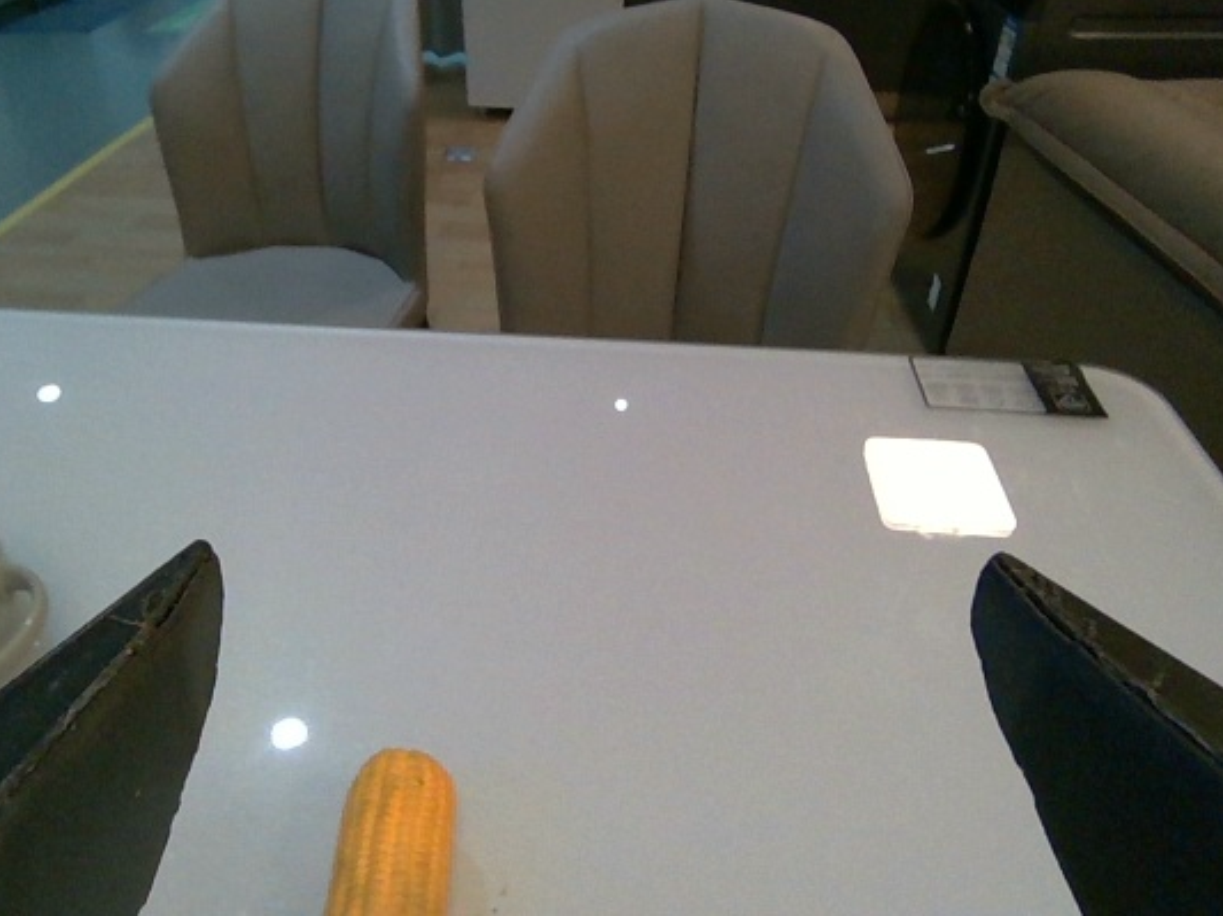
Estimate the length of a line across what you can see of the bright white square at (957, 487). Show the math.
Physical size: about 9.2 cm
Endpoints: (873, 484), (1004, 490)
Apparent size = sqrt((1004 - 873)^2 + (490 - 484)^2) = 131 px
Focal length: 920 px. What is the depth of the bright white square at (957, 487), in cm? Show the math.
Depth = focal length * physical size / apparent size = 920 * 9.2 / 131 = 64.6 cm
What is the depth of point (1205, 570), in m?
0.582
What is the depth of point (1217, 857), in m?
0.070
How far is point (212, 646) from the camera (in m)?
0.098
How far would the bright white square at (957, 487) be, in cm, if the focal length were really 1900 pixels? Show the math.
Depth = focal length * physical size / apparent size = 1900 * 9.2 / 131 = 133.4 cm
